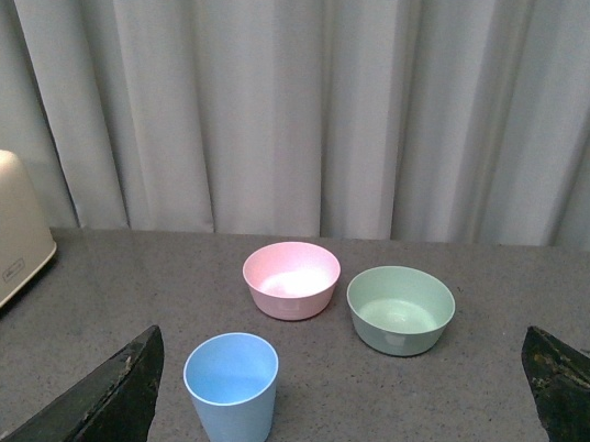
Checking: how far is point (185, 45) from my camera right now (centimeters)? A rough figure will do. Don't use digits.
Fifty-seven centimetres.

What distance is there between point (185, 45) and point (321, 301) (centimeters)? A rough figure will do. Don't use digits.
Thirty-seven centimetres.

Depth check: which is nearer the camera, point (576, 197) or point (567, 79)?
Point (567, 79).

